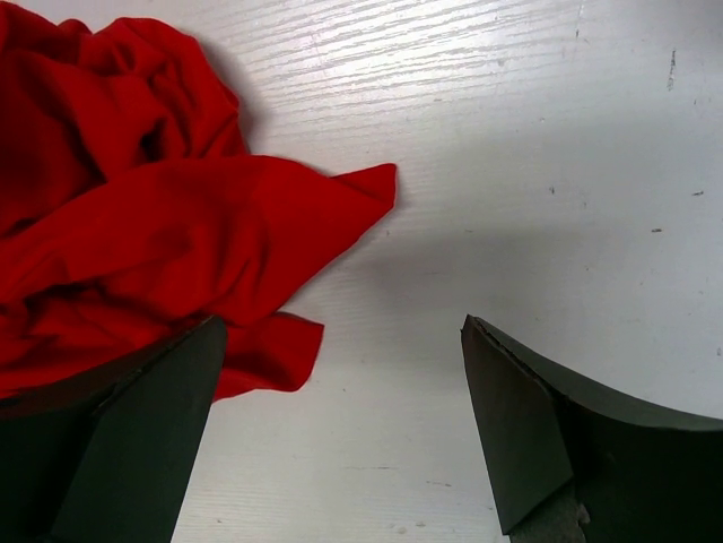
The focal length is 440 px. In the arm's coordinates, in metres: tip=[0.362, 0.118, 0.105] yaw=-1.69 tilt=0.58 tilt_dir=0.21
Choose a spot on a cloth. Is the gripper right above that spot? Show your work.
Cloth: at (144, 226)
Where the gripper would land: (386, 252)
Offset right in the picture ≈ -0.091 m
Offset up in the picture ≈ 0.024 m
Picture right, in the arm's axes = (cos(yaw), sin(yaw)) = (cos(-1.69), sin(-1.69)) = (-0.119, -0.993)
Picture up, in the arm's axes = (-sin(yaw), cos(yaw)) = (0.993, -0.119)
Move = offset right × picture right + offset up × picture up = -0.091 × (-0.119, -0.993) + 0.024 × (0.993, -0.119) = (0.035, 0.088) m
Goal = tip + move = (0.362, 0.118) + (0.035, 0.088) = (0.397, 0.206) m
Distance to move = √(0.035² + 0.088²) = 0.095 m
Lined up (within 0.02 m)? 0.095 ≥ 0.02, so no
